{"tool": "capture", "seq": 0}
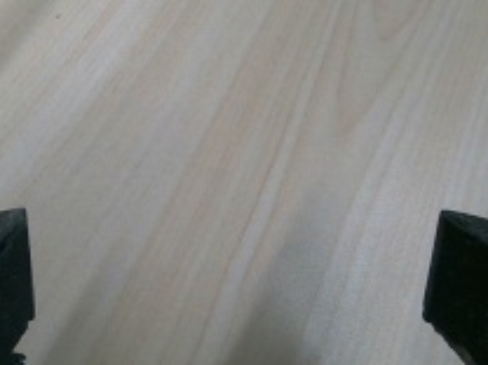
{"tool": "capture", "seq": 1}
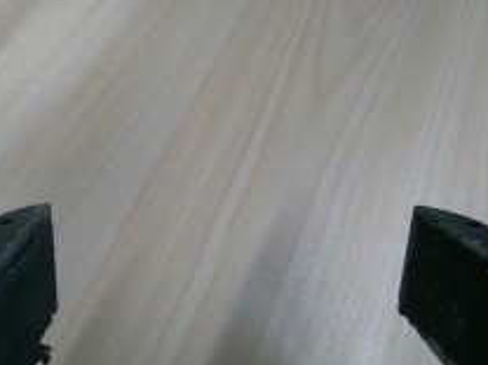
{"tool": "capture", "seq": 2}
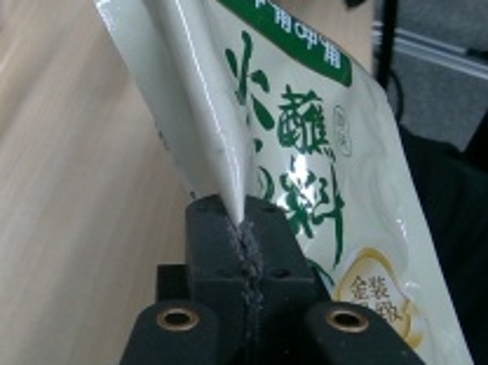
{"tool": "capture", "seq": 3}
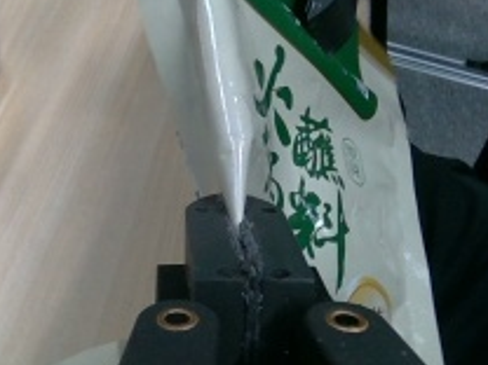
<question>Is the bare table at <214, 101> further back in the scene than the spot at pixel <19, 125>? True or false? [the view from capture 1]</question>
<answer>True</answer>
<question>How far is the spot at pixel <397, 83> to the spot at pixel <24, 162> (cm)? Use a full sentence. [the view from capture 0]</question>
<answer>The real-world distance between the spot at pixel <397, 83> and the spot at pixel <24, 162> is approximately 11.8 centimetres.</answer>
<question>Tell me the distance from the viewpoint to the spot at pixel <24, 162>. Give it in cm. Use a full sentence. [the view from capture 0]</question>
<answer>The z-distance from the camera to the spot at pixel <24, 162> is 13.0 centimetres.</answer>
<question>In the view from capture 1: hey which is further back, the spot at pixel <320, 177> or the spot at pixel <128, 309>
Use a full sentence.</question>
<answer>As for the spot at pixel <320, 177> and the spot at pixel <128, 309>, the farther away is the spot at pixel <320, 177>.</answer>
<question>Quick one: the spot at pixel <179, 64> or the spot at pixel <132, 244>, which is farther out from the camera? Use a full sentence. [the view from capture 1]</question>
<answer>For the spot at pixel <132, 244> versus the spot at pixel <179, 64>, the deeper object is the spot at pixel <179, 64>.</answer>
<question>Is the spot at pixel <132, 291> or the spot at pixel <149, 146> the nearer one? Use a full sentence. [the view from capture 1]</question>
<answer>Of the two, the spot at pixel <132, 291> and the spot at pixel <149, 146>, the one nearest the camera is the spot at pixel <132, 291>.</answer>
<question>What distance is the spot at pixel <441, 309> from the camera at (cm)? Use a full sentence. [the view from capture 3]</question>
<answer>The range from the camera to the spot at pixel <441, 309> is 31.1 centimetres.</answer>
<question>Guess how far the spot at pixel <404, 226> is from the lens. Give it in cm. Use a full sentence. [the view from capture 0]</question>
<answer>The spot at pixel <404, 226> lies at roughly 15.0 centimetres from the camera.</answer>
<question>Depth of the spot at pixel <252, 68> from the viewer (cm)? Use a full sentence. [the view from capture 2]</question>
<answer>The spot at pixel <252, 68> is at a depth of 13.2 centimetres.</answer>
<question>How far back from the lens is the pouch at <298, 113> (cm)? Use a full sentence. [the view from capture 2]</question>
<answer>The camera is separated from the pouch at <298, 113> by 14.5 centimetres.</answer>
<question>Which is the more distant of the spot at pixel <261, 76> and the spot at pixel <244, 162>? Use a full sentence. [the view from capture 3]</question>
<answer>Of the spot at pixel <261, 76> and the spot at pixel <244, 162>, the one sitting further away is the spot at pixel <261, 76>.</answer>
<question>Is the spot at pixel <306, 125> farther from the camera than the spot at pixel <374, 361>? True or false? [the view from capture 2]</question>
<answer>True</answer>
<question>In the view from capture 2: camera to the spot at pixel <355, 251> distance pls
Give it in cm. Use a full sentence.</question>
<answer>Looking through the camera, the spot at pixel <355, 251> is about 14.9 centimetres away.</answer>
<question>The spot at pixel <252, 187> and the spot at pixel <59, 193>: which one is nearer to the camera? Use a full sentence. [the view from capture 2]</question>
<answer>Of the two, the spot at pixel <252, 187> and the spot at pixel <59, 193>, the one nearest the camera is the spot at pixel <252, 187>.</answer>
